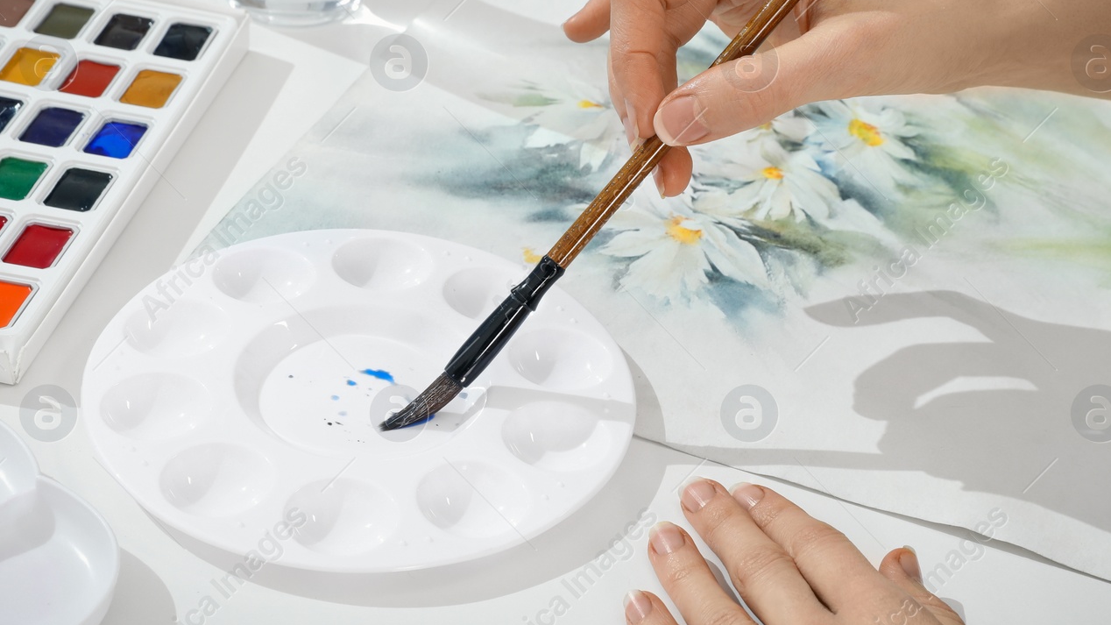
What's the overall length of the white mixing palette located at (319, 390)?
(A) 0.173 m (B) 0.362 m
(A)
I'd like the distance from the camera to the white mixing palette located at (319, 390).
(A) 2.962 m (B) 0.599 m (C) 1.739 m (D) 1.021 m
(B)
